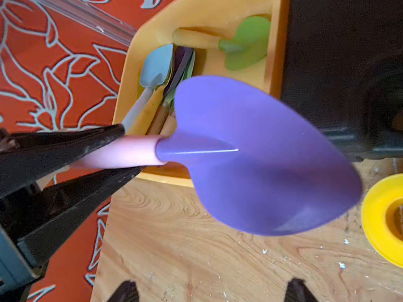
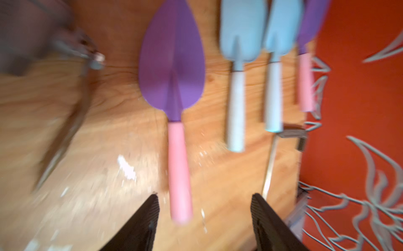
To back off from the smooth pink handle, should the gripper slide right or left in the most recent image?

Left.

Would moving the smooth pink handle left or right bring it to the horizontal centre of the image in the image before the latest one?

Right.

